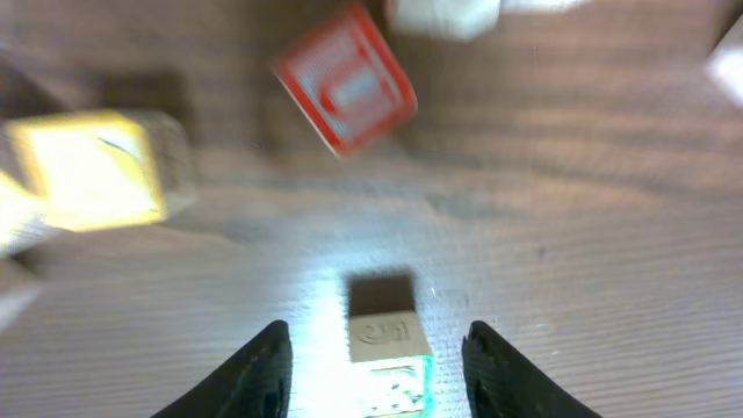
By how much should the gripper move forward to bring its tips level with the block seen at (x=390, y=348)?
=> Close to 1.2 inches.
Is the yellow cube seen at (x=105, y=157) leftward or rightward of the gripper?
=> Left, judging by the image.
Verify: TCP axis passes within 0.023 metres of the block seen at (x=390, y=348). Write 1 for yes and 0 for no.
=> 0
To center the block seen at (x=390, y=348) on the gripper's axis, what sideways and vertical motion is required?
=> You'd move 0.3 inches right and 1.4 inches down.
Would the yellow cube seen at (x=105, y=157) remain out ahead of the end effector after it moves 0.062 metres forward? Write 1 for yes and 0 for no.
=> 0
